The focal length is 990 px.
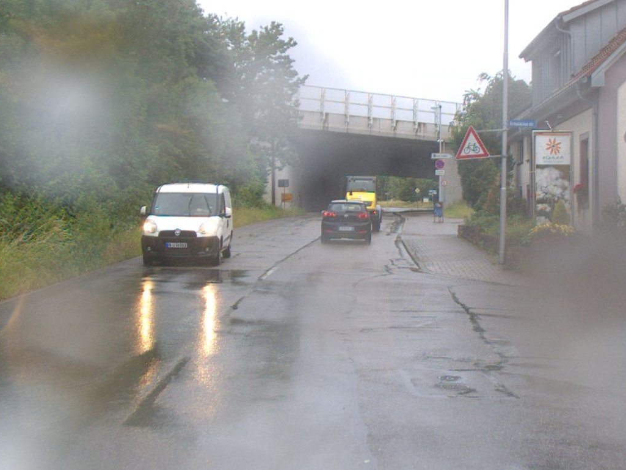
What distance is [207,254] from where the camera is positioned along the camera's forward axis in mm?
21869

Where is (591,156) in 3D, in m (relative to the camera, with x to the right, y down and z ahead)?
(6.94, -1.85, 24.26)

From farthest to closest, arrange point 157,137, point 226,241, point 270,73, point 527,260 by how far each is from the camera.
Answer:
point 270,73 → point 157,137 → point 226,241 → point 527,260

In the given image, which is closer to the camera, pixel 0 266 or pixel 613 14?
pixel 0 266

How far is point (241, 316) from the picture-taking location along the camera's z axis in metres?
12.7

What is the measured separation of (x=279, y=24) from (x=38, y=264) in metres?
63.2

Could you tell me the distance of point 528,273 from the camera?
20.9m

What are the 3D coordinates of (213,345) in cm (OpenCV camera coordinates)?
(-101, 106, 1013)

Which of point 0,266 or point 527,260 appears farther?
point 527,260

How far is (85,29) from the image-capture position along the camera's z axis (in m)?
28.6

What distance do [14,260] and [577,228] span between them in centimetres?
1583

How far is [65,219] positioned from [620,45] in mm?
12942

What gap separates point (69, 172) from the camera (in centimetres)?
2089

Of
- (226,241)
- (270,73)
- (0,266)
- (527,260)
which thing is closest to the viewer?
(0,266)

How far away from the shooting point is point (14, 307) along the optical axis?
49.8ft

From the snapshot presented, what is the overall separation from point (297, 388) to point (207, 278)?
14302 mm

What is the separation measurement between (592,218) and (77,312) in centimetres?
1513

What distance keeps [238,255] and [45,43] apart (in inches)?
328

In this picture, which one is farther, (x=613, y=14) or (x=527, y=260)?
(x=613, y=14)

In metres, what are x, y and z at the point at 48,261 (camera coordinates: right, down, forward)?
(-4.49, 0.43, 16.99)

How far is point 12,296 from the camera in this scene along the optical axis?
48.6 ft

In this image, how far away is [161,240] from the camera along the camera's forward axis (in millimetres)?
21677

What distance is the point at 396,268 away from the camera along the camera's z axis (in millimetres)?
22031
